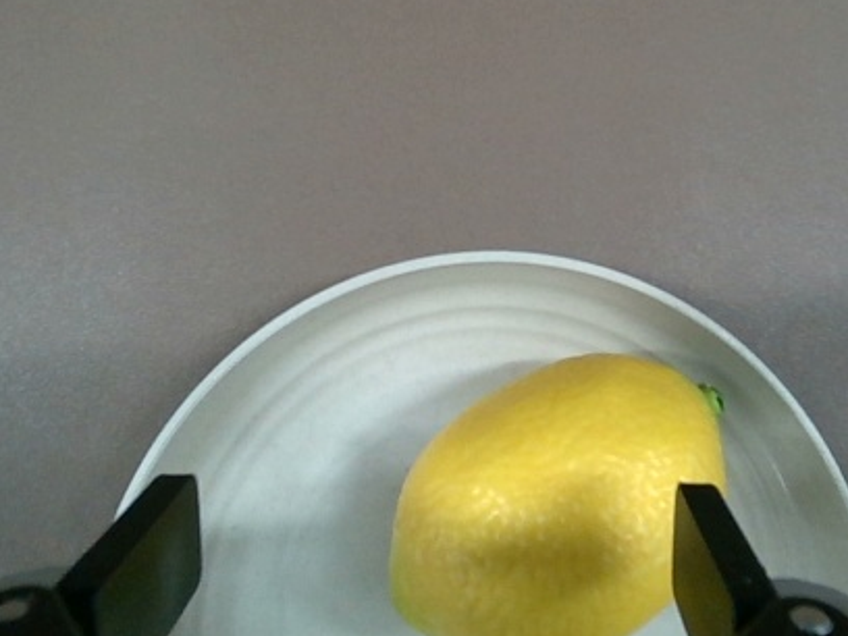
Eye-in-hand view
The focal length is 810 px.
**Question:** fingers to the lemon at pixel <531, 545> how far
Measure in meters. Answer in a sentence.
**Answer:** It's 0.019 meters.

**Question:** Measure the sideways offset of the smooth beige plate at pixel <304, 431> from the jaws. Measure in meters. Tell me briefly.
**Answer:** 0.039 meters to the left, roughly.

**Question:** What's the forward offset of the smooth beige plate at pixel <304, 431> from the fingertips along the tool axis, in meters? Tell me briefly.
**Answer:** 0.049 meters forward.

**Question:** What vertical offset, in the gripper frame, lies between the smooth beige plate at pixel <304, 431> and the gripper's approach axis, in meters? Tell me briefly.
**Answer:** Just 0.001 meters up.

